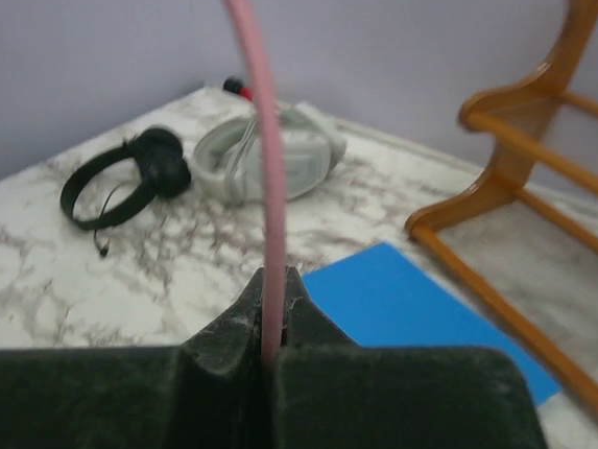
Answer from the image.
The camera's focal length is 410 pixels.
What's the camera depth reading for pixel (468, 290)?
about 17.1in

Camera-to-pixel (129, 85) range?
about 30.4in

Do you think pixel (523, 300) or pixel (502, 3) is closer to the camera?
pixel (523, 300)

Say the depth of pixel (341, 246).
about 19.4in

